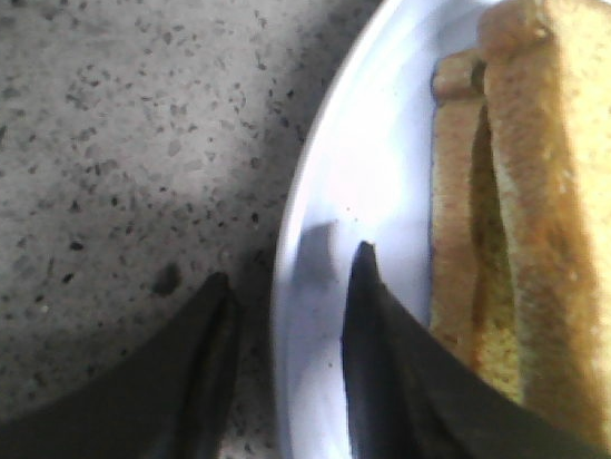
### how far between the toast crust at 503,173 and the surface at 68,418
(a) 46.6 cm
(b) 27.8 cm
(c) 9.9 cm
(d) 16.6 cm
c

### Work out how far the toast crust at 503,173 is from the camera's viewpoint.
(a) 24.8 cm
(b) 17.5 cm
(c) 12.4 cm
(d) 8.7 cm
c

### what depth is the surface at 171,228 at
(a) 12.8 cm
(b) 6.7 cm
a

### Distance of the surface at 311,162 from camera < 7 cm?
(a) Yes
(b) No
b

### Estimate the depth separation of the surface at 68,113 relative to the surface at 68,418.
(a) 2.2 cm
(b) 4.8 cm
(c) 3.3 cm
b

